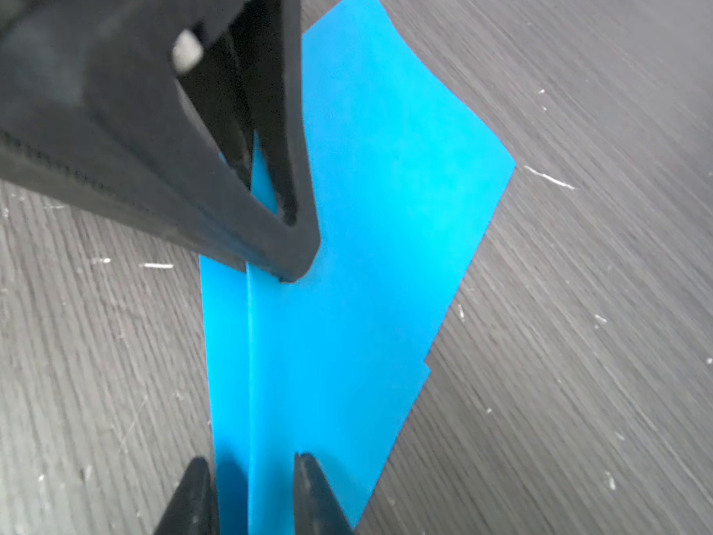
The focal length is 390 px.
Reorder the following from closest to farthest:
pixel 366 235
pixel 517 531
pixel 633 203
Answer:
pixel 517 531
pixel 366 235
pixel 633 203

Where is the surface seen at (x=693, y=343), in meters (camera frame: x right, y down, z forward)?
(0.121, 0.026, 0.184)

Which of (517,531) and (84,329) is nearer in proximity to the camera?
(84,329)

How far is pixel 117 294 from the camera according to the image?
0.11m

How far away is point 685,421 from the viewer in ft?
0.55

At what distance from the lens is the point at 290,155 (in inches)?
3.75

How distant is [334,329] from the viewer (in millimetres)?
131

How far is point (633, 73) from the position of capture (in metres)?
0.27

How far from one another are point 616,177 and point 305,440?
0.616ft

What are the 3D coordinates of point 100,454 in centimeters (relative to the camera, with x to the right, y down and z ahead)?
(-6.6, 4.6, 9.2)

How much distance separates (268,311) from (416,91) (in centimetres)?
12.7

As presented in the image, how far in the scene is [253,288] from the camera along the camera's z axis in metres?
0.12

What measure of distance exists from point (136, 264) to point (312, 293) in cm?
5.9

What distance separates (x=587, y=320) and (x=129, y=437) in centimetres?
16.2

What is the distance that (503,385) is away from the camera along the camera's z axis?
14.6 centimetres

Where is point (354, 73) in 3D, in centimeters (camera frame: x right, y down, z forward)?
(-0.2, -8.4, 18.3)

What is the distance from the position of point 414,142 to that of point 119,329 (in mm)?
138

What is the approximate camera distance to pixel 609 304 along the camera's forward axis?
17.8 centimetres

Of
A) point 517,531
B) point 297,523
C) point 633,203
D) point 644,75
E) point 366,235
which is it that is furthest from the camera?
point 644,75

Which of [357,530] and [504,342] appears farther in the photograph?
[504,342]

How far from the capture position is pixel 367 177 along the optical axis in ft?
0.53

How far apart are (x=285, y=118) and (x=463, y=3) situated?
0.679 feet

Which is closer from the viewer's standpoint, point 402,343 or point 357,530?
point 357,530
